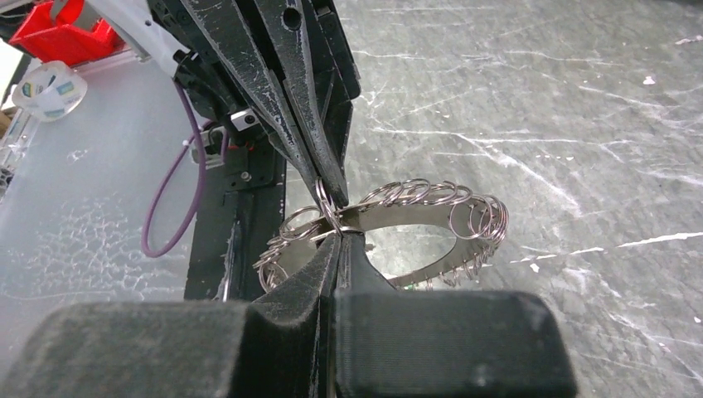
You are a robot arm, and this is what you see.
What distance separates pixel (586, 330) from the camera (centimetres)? 30.0 cm
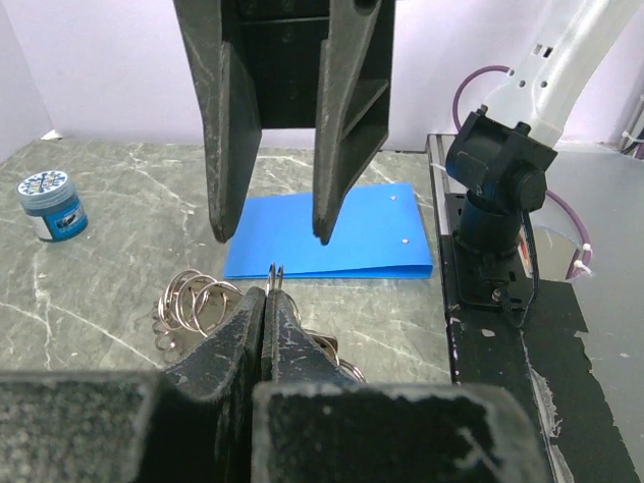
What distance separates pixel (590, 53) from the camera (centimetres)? 37.3 cm
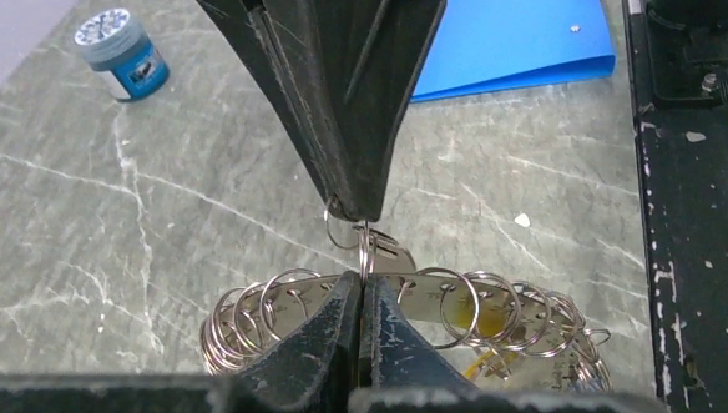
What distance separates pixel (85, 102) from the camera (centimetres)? 59.8 cm
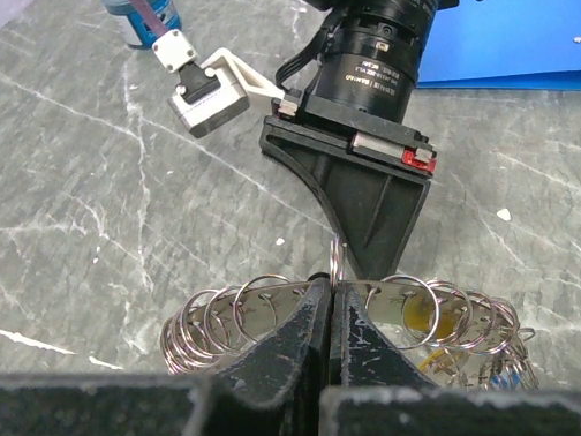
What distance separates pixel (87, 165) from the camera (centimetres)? 47.1 cm
